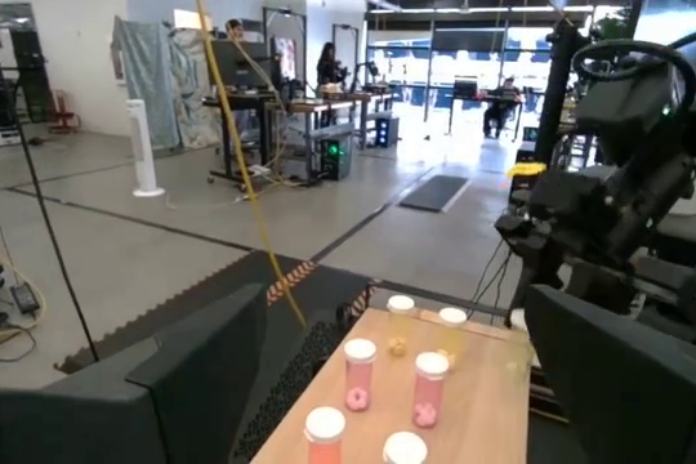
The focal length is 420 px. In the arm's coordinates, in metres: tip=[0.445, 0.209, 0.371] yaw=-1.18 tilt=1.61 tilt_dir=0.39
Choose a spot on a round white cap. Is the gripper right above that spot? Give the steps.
Round white cap: pixel (358, 348)
Spot straight below the gripper: below the image
Offset right in the image ≈ -0.005 m
Offset up in the image ≈ 0.209 m
Image right, in the arm's axes = (cos(yaw), sin(yaw)) = (cos(-1.18), sin(-1.18)) = (0.381, -0.925)
Image up, in the arm's axes = (-sin(yaw), cos(yaw)) = (0.925, 0.381)
Move = offset right * image right + offset up * image up = -0.005 * (0.381, -0.925) + 0.209 * (0.925, 0.381) = (0.191, 0.084) m
Target = tip + move = (0.445, 0.209) + (0.191, 0.084) = (0.636, 0.293) m
Length of the move = sqrt(0.191^2 + 0.084^2) = 0.209 m
Lined up (within 0.02 m)? 0.209 >= 0.02, so no
